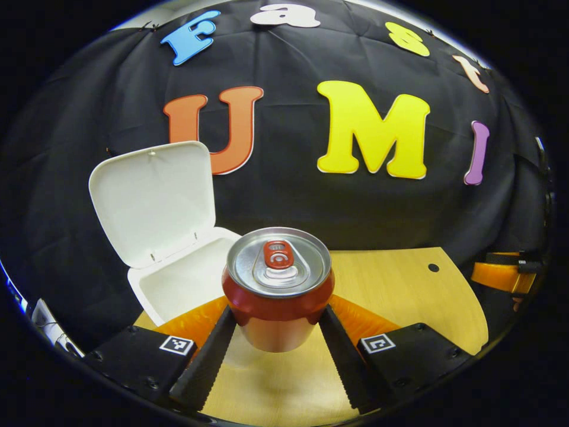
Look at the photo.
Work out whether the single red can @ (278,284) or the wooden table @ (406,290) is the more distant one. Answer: wooden table
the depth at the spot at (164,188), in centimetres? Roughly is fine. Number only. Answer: 23
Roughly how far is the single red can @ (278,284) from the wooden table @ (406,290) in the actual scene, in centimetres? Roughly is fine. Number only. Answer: 59
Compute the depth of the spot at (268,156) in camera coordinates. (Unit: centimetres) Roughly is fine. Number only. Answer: 48
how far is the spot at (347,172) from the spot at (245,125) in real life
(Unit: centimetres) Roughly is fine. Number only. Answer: 30
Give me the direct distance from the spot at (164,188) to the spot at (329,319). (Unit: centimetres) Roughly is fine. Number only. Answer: 26
